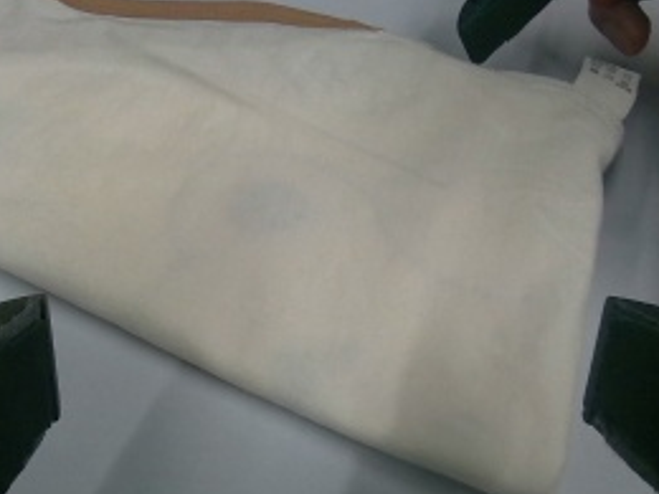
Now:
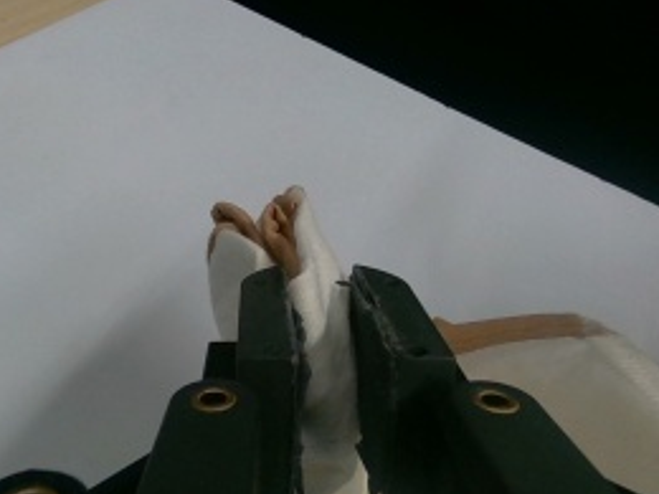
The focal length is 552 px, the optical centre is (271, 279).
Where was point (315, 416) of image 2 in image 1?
moved
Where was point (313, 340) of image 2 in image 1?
moved
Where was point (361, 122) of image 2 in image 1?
out of view
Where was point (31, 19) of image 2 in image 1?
out of view
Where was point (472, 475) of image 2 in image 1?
on the gripper
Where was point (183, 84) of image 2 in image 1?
out of view
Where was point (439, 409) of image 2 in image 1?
on the gripper
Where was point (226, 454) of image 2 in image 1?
on the gripper
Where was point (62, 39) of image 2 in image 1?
out of view
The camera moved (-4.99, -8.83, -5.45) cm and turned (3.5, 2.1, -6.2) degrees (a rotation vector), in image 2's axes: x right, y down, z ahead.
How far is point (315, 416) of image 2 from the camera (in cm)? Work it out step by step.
Match in image 1: it moved, so can't triangulate
Depth by eye ≈ 9.2 cm
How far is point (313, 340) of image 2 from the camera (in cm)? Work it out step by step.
Match in image 1: it moved, so can't triangulate
Depth by eye ≈ 9.7 cm
